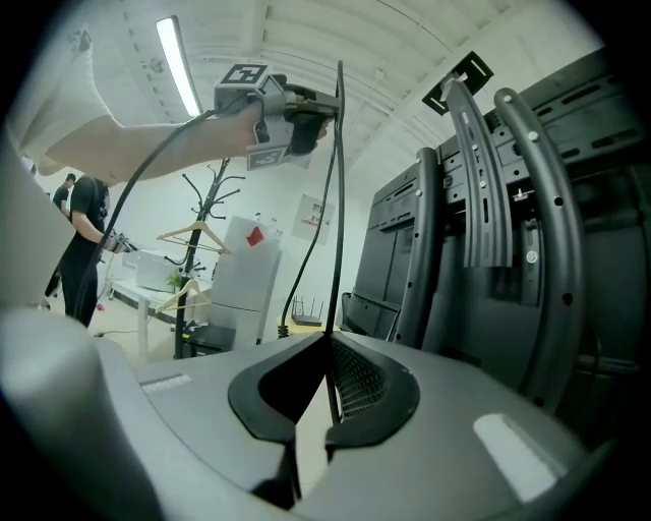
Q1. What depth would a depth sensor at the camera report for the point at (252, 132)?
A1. 15.8cm.

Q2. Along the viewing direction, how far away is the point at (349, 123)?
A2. 141.7cm.

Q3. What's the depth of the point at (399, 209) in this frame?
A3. 39.6cm.

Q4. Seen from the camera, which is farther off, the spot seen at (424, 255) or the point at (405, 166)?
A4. The point at (405, 166).

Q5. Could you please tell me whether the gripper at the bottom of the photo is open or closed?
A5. The gripper appears to be open, with a gap between its two jaws.

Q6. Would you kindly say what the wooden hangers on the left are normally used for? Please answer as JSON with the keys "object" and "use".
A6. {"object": "wooden hangers", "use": "hanging up clothes"}

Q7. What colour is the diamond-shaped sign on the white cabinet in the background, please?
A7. The diamond-shaped sign is red.

